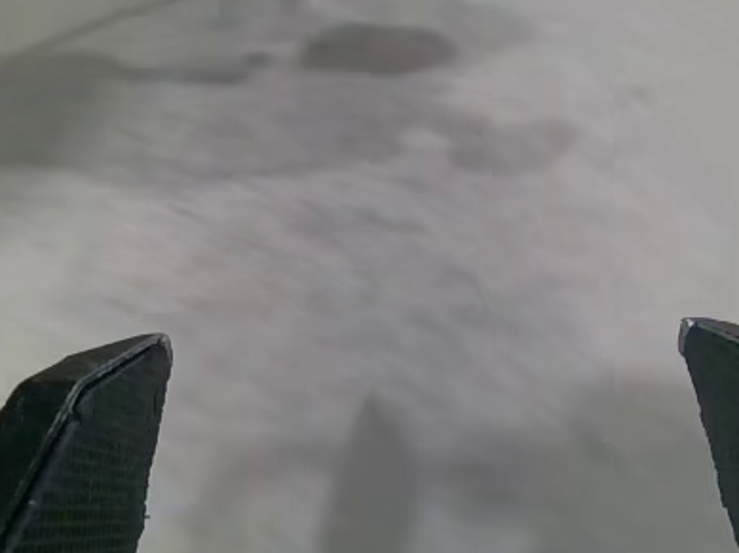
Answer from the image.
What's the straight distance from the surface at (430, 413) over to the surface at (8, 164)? 17.4 centimeters
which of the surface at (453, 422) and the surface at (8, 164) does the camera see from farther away the surface at (8, 164)
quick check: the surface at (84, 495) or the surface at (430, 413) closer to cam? the surface at (84, 495)
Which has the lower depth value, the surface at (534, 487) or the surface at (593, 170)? the surface at (534, 487)
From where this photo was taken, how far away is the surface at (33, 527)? 6.1 centimeters
